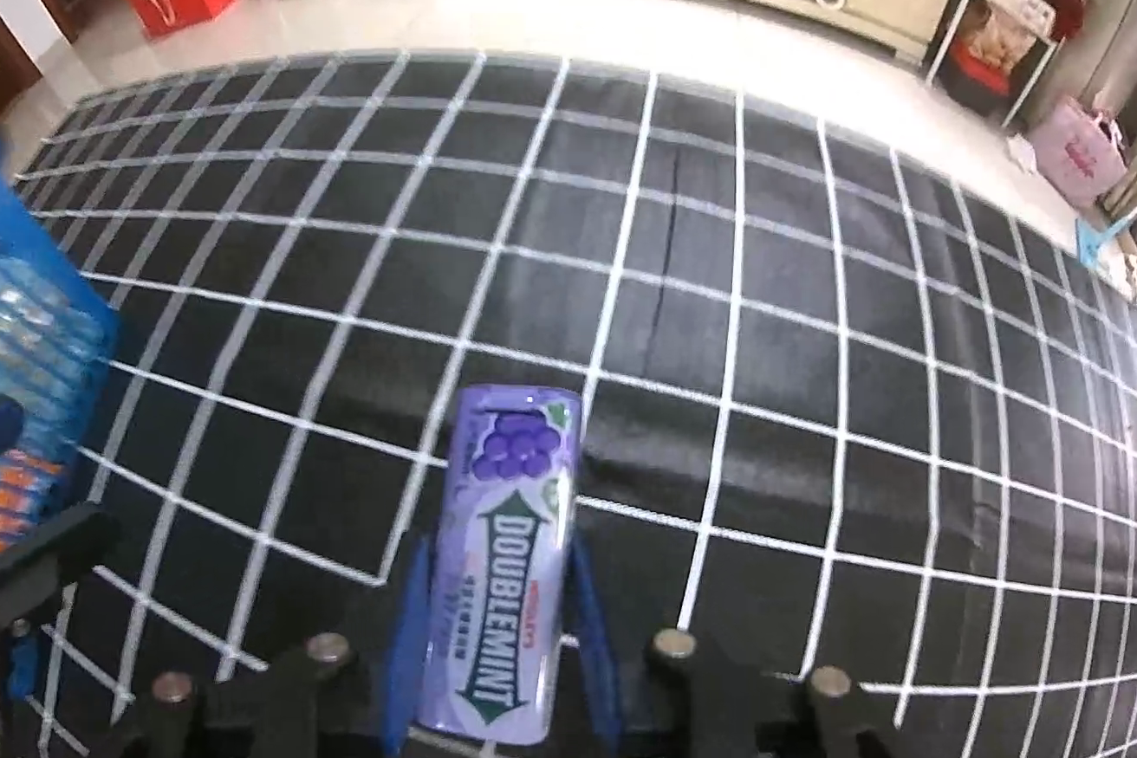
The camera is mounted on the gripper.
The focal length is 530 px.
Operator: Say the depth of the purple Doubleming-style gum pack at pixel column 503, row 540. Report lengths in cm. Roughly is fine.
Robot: Approximately 11 cm.
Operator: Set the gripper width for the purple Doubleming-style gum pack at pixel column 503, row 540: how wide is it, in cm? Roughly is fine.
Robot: Looks like 3 cm.
